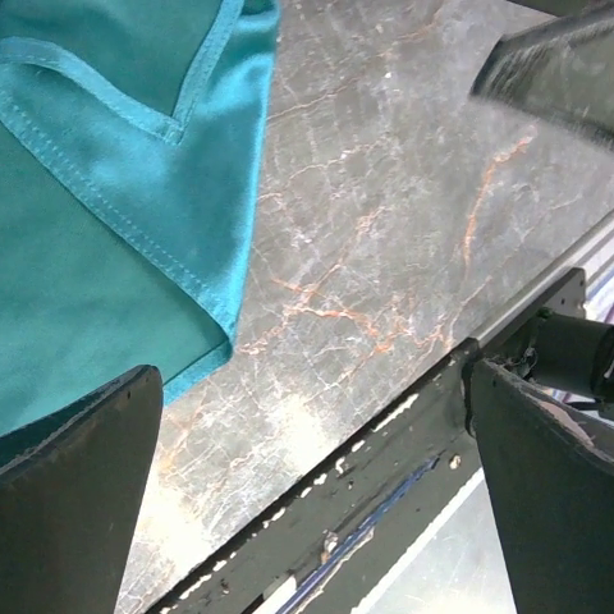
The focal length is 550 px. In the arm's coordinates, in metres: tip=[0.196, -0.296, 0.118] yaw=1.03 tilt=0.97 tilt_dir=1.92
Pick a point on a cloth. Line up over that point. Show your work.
Cloth: at (15, 143)
Where the gripper would land: (135, 319)
Error right in the image ≈ -0.039 m
Error up in the image ≈ 0.067 m
Image right, in the arm's axes = (cos(yaw), sin(yaw)) = (cos(1.03), sin(1.03)) = (0.515, 0.857)
Image up, in the arm's axes = (-sin(yaw), cos(yaw)) = (-0.857, 0.515)
Move = error right * image right + error up * image up = -0.039 * (0.515, 0.857) + 0.067 * (-0.857, 0.515) = (-0.078, 0.001) m
New position = tip + move = (0.196, -0.296) + (-0.078, 0.001) = (0.118, -0.295) m
Distance to move = sqrt((-0.078)^2 + 0.001^2) = 0.078 m
Lined up already (within 0.02 m)? 0.078 >= 0.02, so no
